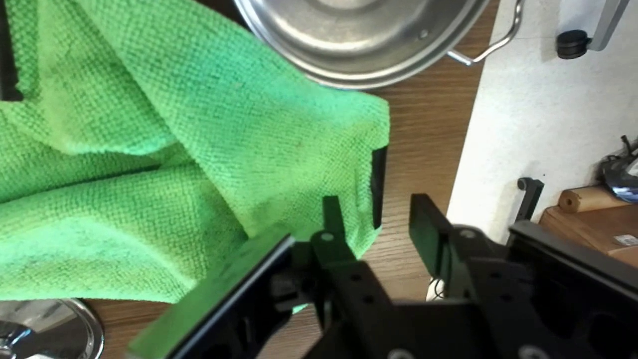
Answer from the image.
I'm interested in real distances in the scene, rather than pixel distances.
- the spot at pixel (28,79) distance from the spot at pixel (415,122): 0.17m
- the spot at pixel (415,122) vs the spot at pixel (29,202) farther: the spot at pixel (415,122)
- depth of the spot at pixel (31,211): 0.15m
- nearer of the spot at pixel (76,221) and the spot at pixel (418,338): the spot at pixel (418,338)
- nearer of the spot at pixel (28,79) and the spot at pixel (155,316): the spot at pixel (28,79)
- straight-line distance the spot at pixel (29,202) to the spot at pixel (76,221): 0.02m
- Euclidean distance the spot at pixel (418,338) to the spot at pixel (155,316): 0.20m
